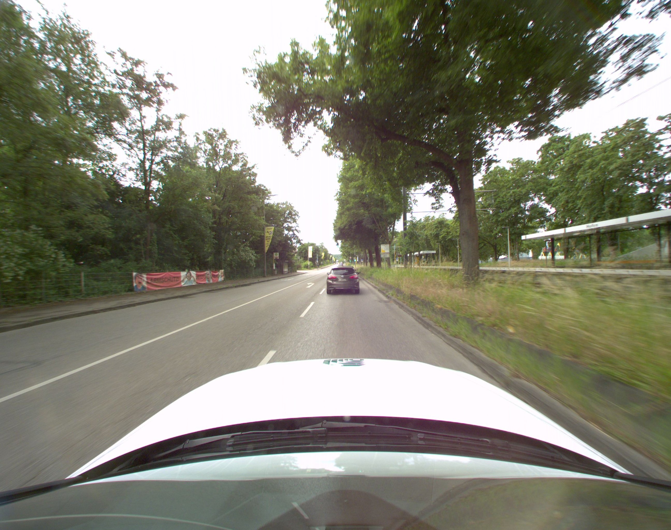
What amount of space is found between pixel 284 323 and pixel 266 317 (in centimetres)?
97

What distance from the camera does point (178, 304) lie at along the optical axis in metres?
10.4

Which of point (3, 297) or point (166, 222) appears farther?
point (166, 222)

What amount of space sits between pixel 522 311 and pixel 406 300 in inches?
196

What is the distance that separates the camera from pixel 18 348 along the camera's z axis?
4859 mm

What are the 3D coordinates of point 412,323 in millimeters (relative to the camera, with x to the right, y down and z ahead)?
(1895, 1533, 6551)

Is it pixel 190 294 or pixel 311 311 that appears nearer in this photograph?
pixel 311 311

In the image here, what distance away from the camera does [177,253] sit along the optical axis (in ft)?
58.8

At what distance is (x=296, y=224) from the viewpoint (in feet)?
146

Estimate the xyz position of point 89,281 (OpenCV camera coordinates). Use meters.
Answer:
(-11.76, 0.82, 11.78)

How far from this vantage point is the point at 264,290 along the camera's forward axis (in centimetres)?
1566

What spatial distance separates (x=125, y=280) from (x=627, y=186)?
3083 centimetres

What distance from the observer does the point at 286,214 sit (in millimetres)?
44402

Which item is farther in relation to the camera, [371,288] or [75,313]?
[371,288]

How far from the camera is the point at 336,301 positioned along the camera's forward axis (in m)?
10.6

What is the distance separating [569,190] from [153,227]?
102 ft

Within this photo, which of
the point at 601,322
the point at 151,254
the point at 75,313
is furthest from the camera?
the point at 151,254

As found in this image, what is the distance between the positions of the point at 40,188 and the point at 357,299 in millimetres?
11599

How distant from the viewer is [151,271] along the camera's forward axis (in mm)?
15704

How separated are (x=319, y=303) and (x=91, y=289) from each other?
10.6 meters

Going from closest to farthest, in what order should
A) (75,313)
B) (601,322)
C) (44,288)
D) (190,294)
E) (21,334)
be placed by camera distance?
(601,322) → (21,334) → (75,313) → (44,288) → (190,294)

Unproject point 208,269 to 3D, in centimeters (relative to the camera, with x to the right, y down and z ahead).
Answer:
(-1248, 53, 2381)

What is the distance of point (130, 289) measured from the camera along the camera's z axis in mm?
13859
